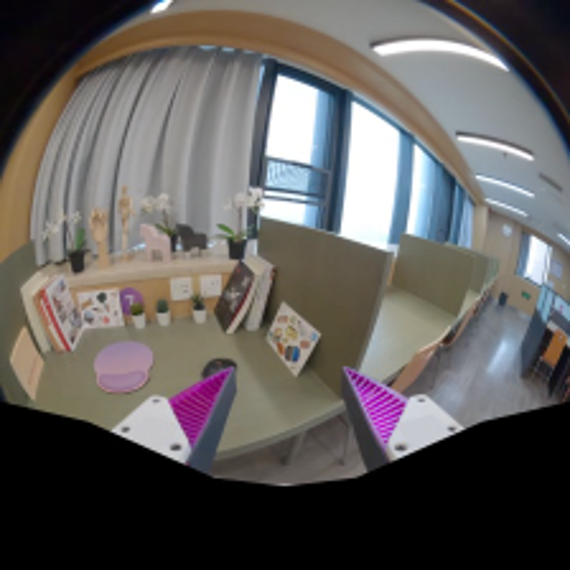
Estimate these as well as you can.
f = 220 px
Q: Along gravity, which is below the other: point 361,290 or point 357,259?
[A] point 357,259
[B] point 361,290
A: B
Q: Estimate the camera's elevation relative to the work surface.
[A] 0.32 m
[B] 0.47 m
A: B
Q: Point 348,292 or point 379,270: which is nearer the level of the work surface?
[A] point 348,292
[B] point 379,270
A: A
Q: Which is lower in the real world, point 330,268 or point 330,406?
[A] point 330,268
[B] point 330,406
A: B
